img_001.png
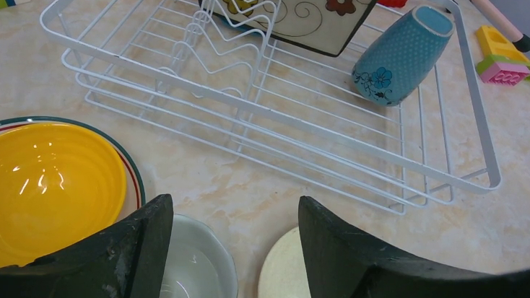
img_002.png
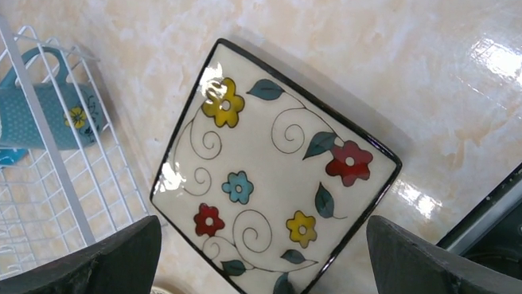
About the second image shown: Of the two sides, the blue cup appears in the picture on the left.
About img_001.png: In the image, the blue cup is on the right.
